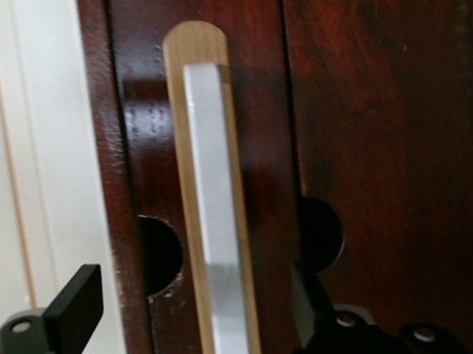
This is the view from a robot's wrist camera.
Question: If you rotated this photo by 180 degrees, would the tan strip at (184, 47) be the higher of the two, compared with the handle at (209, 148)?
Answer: No.

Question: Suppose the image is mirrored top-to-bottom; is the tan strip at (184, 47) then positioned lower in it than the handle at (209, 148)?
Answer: Yes.

